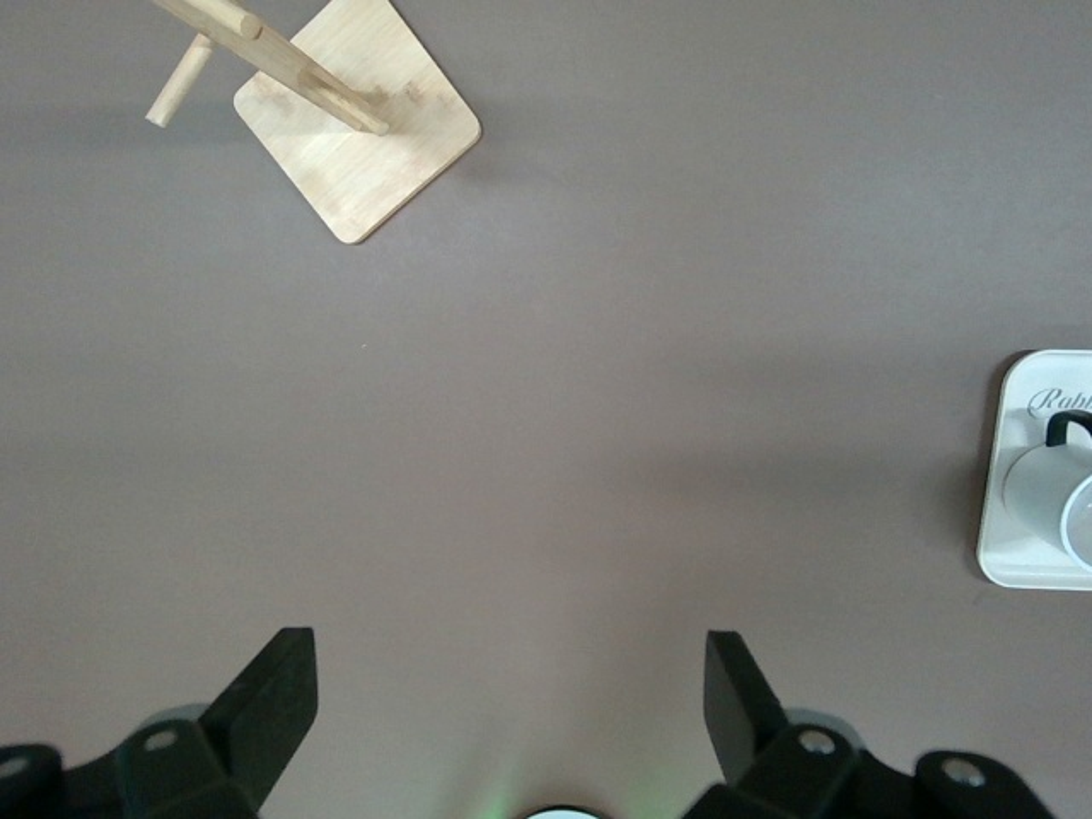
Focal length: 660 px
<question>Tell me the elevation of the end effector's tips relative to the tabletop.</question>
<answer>~454 millimeters.</answer>
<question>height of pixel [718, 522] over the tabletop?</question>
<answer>~0 millimeters.</answer>
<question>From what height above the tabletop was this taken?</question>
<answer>~602 millimeters.</answer>
